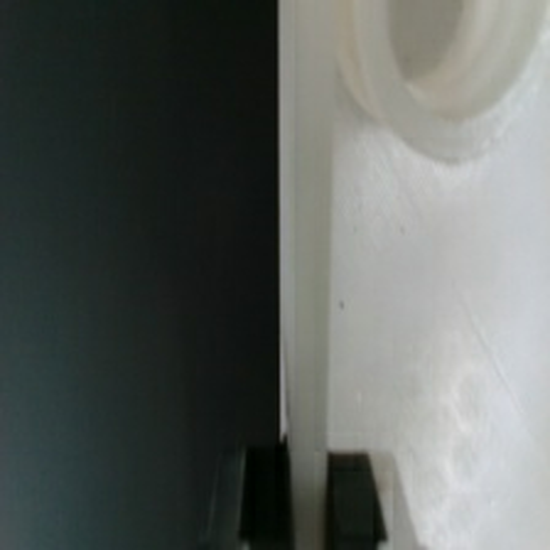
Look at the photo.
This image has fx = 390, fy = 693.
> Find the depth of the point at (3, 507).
12.4 cm
